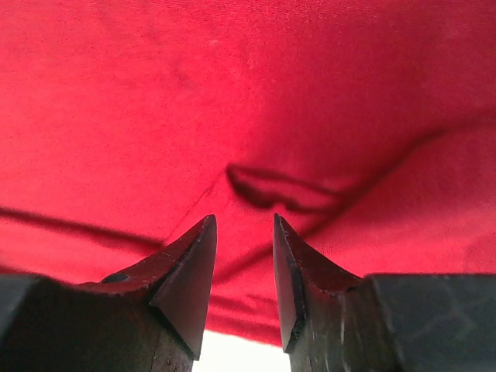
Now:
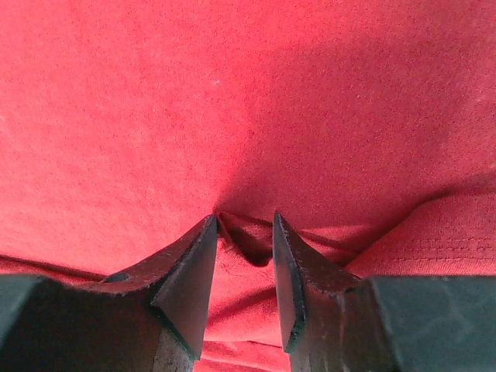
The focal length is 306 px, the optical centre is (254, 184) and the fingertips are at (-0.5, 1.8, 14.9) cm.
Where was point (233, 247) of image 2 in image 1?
[239, 199]
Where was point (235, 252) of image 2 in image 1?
[241, 204]
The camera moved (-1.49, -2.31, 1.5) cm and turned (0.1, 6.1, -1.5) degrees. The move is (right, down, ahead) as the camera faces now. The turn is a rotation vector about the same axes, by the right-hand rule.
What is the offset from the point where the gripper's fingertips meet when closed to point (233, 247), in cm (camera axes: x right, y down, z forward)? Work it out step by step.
In image 1: (239, 199)
Lens distortion: small
Corrected for the turn = (239, 199) rotated by (-0.1, -6.1, 1.5) degrees = (206, 199)
Parallax in y = 199 − 247 = -48 px
Pixels from centre = 199 − 184 = 15 px
Depth = (focal length × move down − pixels from centre × move ahead) / parallax = (306 × (-2.31) − 15 × 1.5) / (-48) = (-706.86 − 22.5) / (-48) = -729.36 / (-48) = 15.2 cm
Right of the camera = (x − centre x) × depth / focal length = (233 − 254) × 15.2 / 306 = -1.0 cm
Down from the camera = (y − centre y) × depth / focal length = (247 − 184) × 15.2 / 306 = 3.1 cm
Offset = (right, down, depth) − fingertips = (-1.0, 3.1, 15.2) − (-0.5, 1.8, 14.9) = (-0.5, 1.3, 0.3) cm
Between the fingers? maybe
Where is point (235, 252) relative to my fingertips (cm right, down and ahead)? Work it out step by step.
In image 1: (241, 204)
Lens distortion: small
Corrected for the turn = (241, 204) rotated by (-0.1, -6.1, 1.5) degrees = (208, 204)
Parallax in y = 204 − 252 = -48 px
Pixels from centre = 204 − 184 = 20 px
Depth = (focal length × move down − pixels from centre × move ahead) / parallax = (306 × (-2.31) − 20 × 1.5) / (-48) = (-706.86 − 30) / (-48) = -736.86 / (-48) = 15.4 cm
Right of the camera = (x − centre x) × depth / focal length = (235 − 254) × 15.4 / 306 = -1.0 cm
Down from the camera = (y − centre y) × depth / focal length = (252 − 184) × 15.4 / 306 = 3.4 cm
Offset = (right, down, depth) − fingertips = (-1.0, 3.4, 15.4) − (-0.5, 1.8, 14.9) = (-0.5, 1.6, 0.5) cm
Between the fingers? maybe
